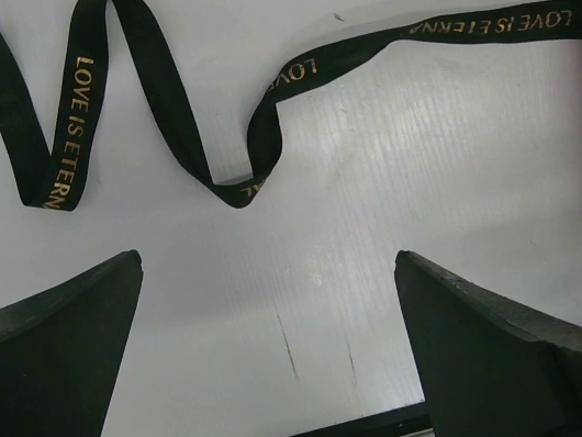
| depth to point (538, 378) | 7.2 centimetres |
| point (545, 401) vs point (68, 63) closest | Point (545, 401) |
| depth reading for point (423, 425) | 31.5 centimetres |
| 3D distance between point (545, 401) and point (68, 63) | 27.7 centimetres |
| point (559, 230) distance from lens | 29.5 centimetres |
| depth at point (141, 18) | 25.0 centimetres |
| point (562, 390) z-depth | 6.6 centimetres |
